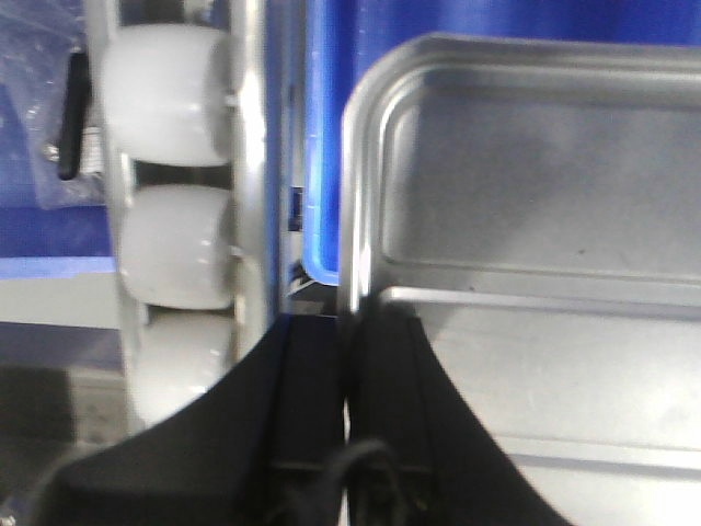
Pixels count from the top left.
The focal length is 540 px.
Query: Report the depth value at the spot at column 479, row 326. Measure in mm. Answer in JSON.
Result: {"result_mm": 121}
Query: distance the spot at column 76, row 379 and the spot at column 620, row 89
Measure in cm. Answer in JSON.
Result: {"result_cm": 18.5}
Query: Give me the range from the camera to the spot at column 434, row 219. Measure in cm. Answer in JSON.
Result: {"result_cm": 11.4}
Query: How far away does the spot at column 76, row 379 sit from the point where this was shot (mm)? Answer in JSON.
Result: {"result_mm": 189}
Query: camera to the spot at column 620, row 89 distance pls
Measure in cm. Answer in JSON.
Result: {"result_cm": 10.1}
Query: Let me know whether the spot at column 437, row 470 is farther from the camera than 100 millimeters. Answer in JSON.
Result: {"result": false}
